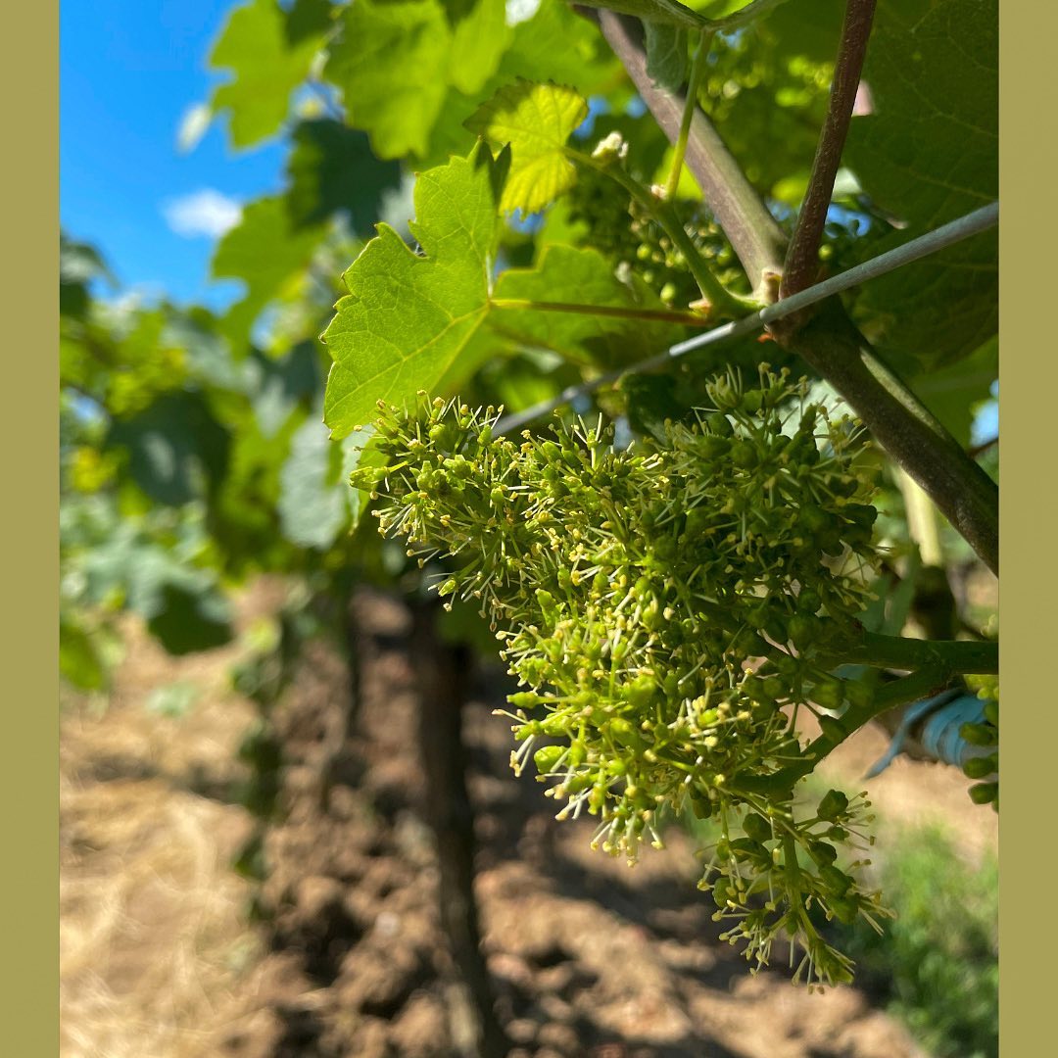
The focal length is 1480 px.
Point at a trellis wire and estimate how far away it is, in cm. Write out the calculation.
Position in the image: (779, 308)
Opposite edges: (495, 431), (994, 215)
Span in pixels = √((994 - 495)² + (431 - 215)²) = 544 px
Actual span ≈ 8.8 cm
Depth = focal length · actual span / span in pixels = 1480 · 8.8 / 544 = 23.9 cm
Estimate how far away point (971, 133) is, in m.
0.30
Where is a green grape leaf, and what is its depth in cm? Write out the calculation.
Position in the image: (415, 293)
Opposite edges: (335, 435), (503, 151)
Span in pixels = √((503 - 335)² + (435 - 151)²) = 330 px
Actual span ≈ 6.2 cm
Depth = focal length · actual span / span in pixels = 1480 · 6.2 / 330 = 27.8 cm
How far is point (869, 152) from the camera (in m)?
0.31
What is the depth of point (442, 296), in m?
0.29
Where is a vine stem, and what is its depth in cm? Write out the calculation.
Position in the image: (824, 328)
Opposite edges: (596, 19), (997, 569)
Span in pixels = √((997 - 596)² + (569 - 19)²) = 681 px
Actual span ≈ 12.0 cm
Depth = focal length · actual span / span in pixels = 1480 · 12.0 / 681 = 26.1 cm
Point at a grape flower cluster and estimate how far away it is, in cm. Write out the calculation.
Position in the image: (665, 623)
Opposite edges: (424, 395), (847, 979)
Span in pixels = √((847 - 424)² + (979 - 395)²) = 721 px
Actual span ≈ 11.5 cm
Depth = focal length · actual span / span in pixels = 1480 · 11.5 / 721 = 23.6 cm
